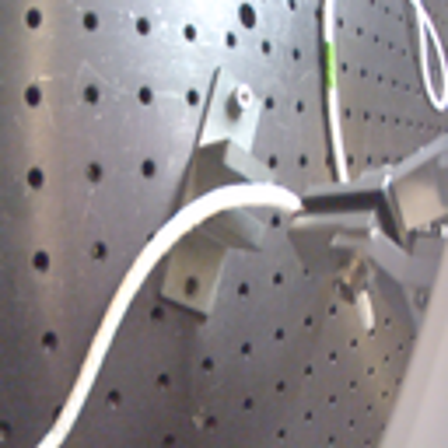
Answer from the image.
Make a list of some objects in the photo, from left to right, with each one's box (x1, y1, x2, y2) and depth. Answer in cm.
1. perforated metal panel: [0, 0, 448, 448]; 13.9 cm
2. grey metal bracket: [161, 70, 273, 315]; 14.4 cm
3. metal screw: [231, 84, 252, 116]; 17.5 cm
4. white cable: [410, 0, 448, 112]; 31.8 cm

